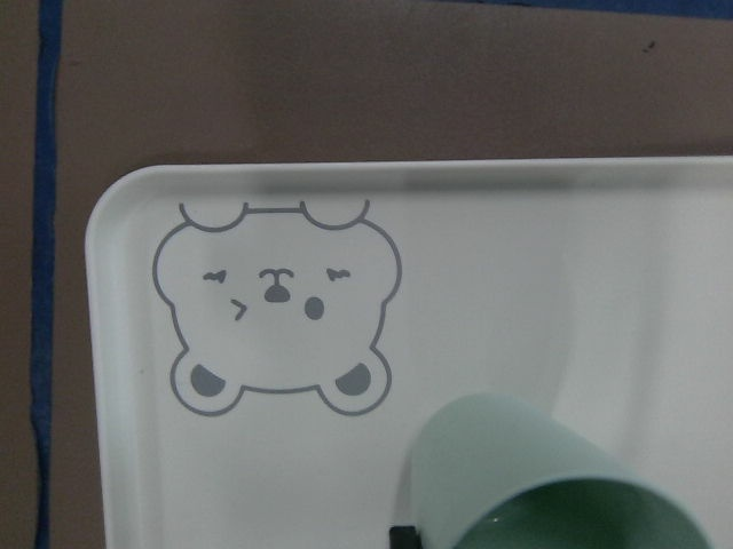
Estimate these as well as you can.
**Depth to the spot at (186, 88), please. Use centimetres.**
The spot at (186, 88) sits about 21.5cm away.

**the depth at the spot at (577, 95)? Use centimetres.**
The spot at (577, 95) sits about 21.0cm away.

**Need depth of the spot at (699, 267) from the camera. Use centimetres.**
21.3cm, roughly.

**So is the spot at (154, 62) further from the camera than 37cm, would you say? True or false?**
False.

**If I drew a straight line from the spot at (118, 515) to the spot at (699, 267), how long would it be? Use centimetres.**
The distance is about 26.3cm.

**More than 54cm between the camera and the spot at (708, 475)? True or false?**
False.

